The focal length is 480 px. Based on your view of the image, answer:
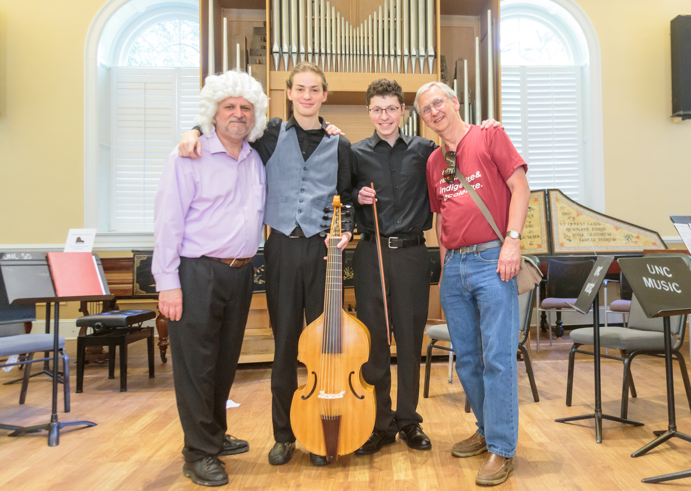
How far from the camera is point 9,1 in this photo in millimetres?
5035

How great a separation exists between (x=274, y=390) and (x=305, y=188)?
0.88 metres

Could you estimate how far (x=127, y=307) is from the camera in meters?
5.17

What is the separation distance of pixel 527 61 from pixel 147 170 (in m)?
4.66

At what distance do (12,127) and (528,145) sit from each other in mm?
5680

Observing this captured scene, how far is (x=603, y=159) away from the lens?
529cm

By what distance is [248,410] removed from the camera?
2846 millimetres

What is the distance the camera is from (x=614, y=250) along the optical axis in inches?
185

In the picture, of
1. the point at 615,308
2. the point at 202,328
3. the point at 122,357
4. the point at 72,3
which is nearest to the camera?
the point at 202,328

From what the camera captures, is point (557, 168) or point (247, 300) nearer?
point (247, 300)

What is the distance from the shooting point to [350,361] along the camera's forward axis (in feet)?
6.14

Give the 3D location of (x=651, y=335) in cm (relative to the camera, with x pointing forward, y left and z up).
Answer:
(254, -163, -48)

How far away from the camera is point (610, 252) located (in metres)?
4.70

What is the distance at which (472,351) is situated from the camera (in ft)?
6.67

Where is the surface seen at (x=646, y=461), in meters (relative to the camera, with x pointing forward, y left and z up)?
(2.03, -1.28, -0.92)

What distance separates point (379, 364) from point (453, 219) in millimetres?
725

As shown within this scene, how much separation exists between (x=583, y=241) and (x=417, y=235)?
128 inches

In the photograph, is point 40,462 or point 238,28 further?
point 238,28

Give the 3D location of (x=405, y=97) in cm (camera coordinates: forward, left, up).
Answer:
(426, -53, 132)

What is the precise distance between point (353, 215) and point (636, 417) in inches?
77.7

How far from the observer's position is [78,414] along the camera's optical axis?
2.81m

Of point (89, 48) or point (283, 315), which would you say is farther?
point (89, 48)

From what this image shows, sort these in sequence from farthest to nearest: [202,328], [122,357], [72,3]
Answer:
[72,3]
[122,357]
[202,328]
